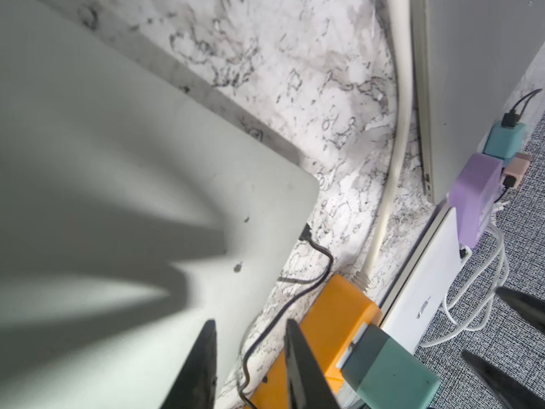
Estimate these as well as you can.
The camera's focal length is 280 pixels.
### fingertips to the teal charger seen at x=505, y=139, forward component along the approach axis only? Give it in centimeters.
25.8 cm

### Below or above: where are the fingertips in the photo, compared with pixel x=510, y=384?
above

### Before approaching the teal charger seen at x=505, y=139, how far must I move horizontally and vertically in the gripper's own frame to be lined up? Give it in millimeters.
right: 319 mm / down: 27 mm

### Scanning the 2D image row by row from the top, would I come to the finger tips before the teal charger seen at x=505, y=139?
no

